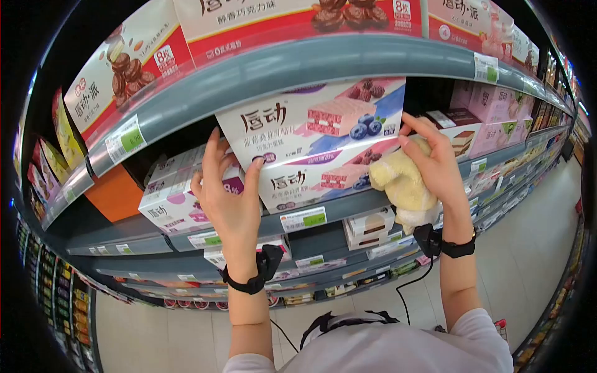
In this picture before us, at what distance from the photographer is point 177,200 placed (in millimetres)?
260

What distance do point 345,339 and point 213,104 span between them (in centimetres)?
36.3

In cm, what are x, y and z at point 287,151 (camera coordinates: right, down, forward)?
(-2.3, -4.6, 24.4)

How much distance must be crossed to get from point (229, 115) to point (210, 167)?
0.200 feet

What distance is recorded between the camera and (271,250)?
29.4cm

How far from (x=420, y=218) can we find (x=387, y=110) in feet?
0.532

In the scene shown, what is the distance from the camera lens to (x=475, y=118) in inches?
10.70

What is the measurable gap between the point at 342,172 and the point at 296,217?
0.382 ft

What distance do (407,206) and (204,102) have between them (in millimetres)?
279

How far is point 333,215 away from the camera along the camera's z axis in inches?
13.76

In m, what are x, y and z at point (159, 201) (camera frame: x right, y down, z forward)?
(-0.247, 0.026, 0.256)

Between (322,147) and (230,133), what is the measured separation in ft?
0.392

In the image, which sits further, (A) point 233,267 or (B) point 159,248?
(B) point 159,248

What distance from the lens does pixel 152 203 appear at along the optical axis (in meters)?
0.256

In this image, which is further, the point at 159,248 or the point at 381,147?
the point at 159,248

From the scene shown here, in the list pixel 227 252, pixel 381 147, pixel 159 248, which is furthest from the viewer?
pixel 159 248

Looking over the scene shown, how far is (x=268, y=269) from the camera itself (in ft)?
0.948

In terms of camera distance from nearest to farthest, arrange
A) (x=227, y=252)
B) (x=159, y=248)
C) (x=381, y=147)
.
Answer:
(x=227, y=252)
(x=381, y=147)
(x=159, y=248)

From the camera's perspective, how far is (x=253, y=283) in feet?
0.804

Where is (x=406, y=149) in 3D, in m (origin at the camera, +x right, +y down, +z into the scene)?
(0.136, -0.050, 0.228)

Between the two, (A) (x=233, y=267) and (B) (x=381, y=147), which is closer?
(A) (x=233, y=267)

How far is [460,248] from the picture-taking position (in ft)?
0.679

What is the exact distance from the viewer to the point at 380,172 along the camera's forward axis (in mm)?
230
